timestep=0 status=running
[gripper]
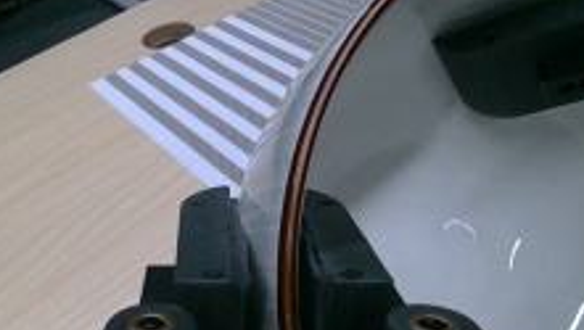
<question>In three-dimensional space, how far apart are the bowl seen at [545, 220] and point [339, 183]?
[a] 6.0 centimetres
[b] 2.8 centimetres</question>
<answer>a</answer>
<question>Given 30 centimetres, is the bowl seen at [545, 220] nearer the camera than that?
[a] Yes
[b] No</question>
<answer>a</answer>
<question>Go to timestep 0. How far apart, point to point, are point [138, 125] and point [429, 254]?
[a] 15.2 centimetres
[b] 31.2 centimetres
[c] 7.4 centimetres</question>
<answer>b</answer>
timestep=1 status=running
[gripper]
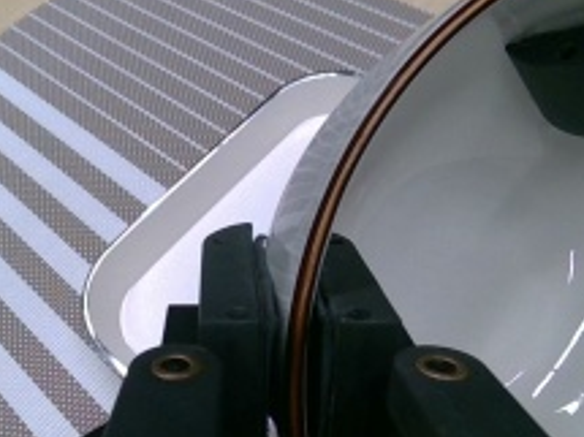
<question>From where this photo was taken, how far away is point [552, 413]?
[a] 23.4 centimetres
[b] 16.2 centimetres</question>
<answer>b</answer>
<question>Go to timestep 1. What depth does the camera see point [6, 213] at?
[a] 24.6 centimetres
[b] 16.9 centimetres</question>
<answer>a</answer>
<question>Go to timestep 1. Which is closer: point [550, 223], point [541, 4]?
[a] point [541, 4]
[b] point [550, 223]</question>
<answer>a</answer>
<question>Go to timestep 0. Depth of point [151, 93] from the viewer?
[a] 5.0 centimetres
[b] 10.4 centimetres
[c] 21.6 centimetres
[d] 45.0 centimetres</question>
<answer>d</answer>
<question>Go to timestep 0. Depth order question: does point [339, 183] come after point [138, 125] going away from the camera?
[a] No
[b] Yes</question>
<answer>a</answer>
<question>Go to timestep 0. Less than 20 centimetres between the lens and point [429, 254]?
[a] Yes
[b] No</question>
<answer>a</answer>
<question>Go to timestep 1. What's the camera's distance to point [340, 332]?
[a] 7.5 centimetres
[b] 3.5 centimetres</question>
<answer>a</answer>
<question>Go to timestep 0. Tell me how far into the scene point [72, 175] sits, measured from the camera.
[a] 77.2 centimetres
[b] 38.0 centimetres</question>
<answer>b</answer>
